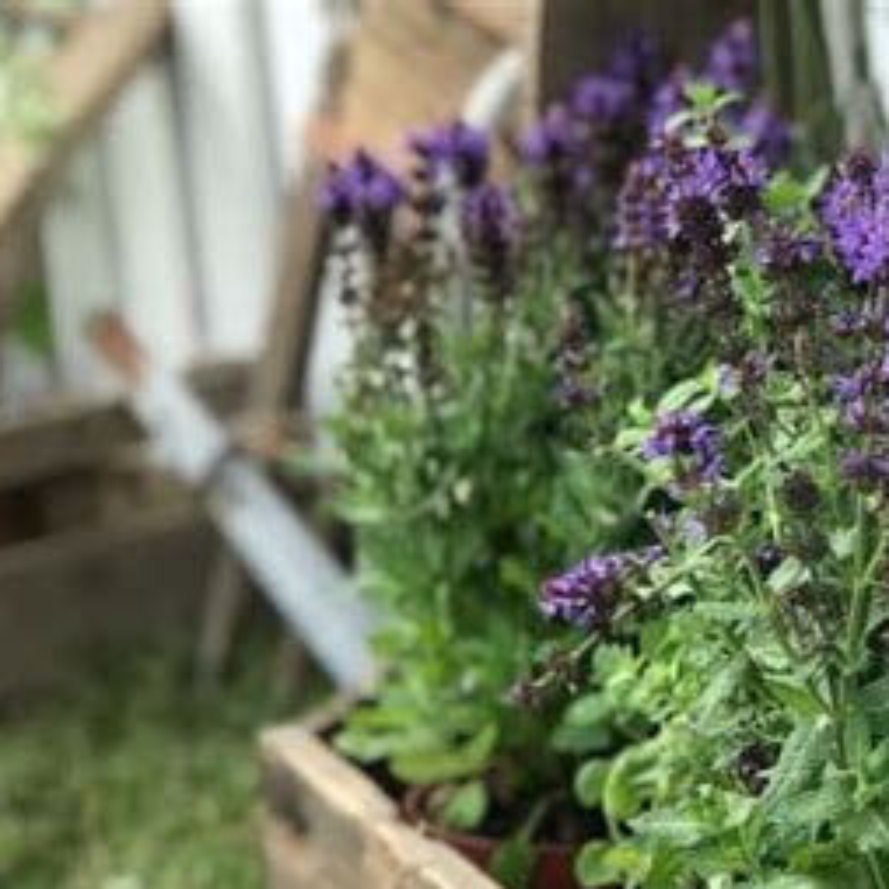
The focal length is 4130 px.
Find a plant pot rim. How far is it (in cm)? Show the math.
Position in the image: (470, 838)
Edges: (400, 806), (572, 855)
Apparent size = √((572 − 400)² + (855 − 806)²) = 179 px
Actual size ≈ 8.4 cm
Depth = focal length × actual size / apparent size = 4130 × 8.4 / 179 = 193.8 cm
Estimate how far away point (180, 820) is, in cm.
255.9
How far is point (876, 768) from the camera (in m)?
1.48
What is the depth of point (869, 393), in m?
1.47
